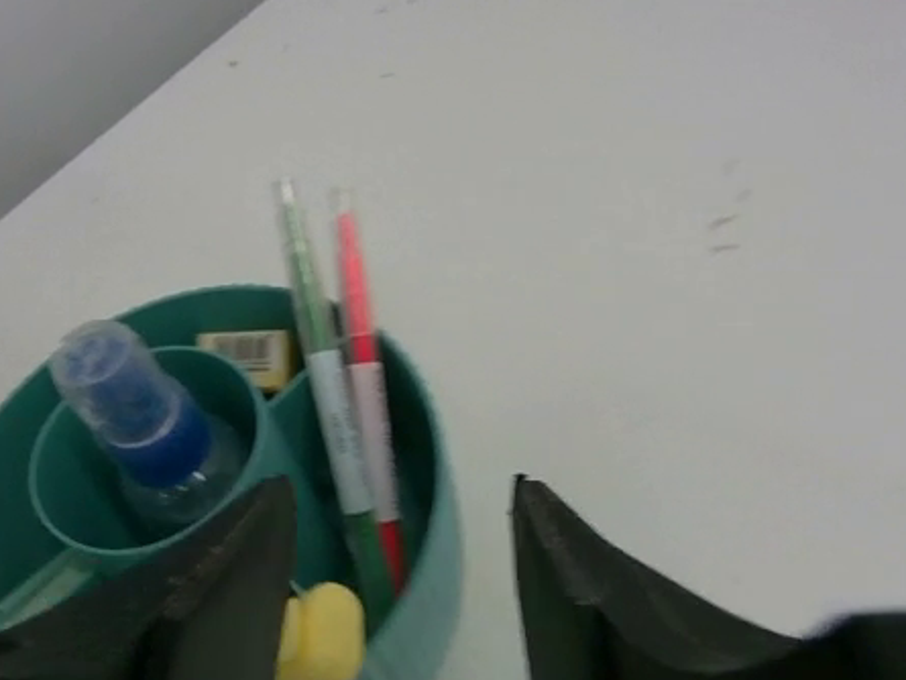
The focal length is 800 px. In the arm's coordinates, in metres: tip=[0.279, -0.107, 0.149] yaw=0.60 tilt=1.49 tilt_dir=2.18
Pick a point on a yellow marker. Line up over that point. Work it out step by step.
Yellow marker: at (320, 644)
Where the gripper would land: (437, 661)
Offset right in the image ≈ -0.021 m
Offset up in the image ≈ -0.013 m (as if seen from straight overhead; perspective puts the point's pixel above the landing spot)
Image right, in the arm's axes = (cos(yaw), sin(yaw)) = (cos(0.60), sin(0.60)) = (0.825, 0.565)
Image up, in the arm's axes = (-sin(yaw), cos(yaw)) = (-0.565, 0.825)
Move = offset right × image right + offset up × image up = -0.021 × (0.825, 0.565) + (-0.013) × (-0.565, 0.825) = (-0.010, -0.023) m
Target = tip + move = (0.279, -0.107) + (-0.010, -0.023) = (0.269, -0.130) m
Length of the move = √((-0.010)² + (-0.023)²) = 0.025 m
Lined up before moving (within 0.02 m)? 0.025 ≥ 0.02, so no
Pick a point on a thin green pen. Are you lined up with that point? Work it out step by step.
Thin green pen: at (320, 345)
Where the gripper would land: (437, 661)
Offset right in the image ≈ -0.029 m
Offset up in the image ≈ 0.077 m
Image right, in the arm's axes = (cos(yaw), sin(yaw)) = (cos(0.60), sin(0.60)) = (0.825, 0.565)
Image up, in the arm's axes = (-sin(yaw), cos(yaw)) = (-0.565, 0.825)
Move = offset right × image right + offset up × image up = -0.029 × (0.825, 0.565) + 0.077 × (-0.565, 0.825) = (-0.067, 0.047) m
Target = tip + move = (0.279, -0.107) + (-0.067, 0.047) = (0.212, -0.060) m
Length of the move = √((-0.067)² + 0.047²) = 0.082 m
Lined up (within 0.02 m)? 0.082 ≥ 0.02, so no
